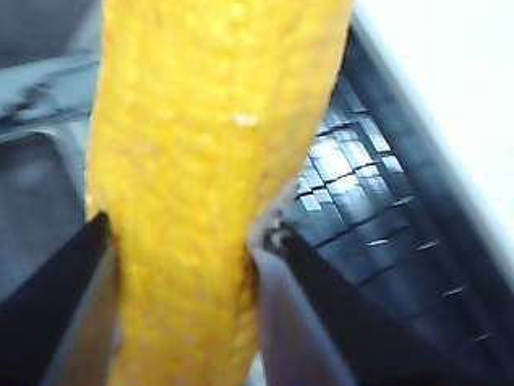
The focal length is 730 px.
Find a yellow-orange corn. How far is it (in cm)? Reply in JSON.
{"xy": [227, 77], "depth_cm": 10.4}
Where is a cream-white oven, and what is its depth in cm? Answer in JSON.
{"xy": [500, 28], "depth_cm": 24.3}
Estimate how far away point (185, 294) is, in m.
0.119
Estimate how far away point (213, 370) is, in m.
0.125
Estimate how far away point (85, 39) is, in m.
0.364
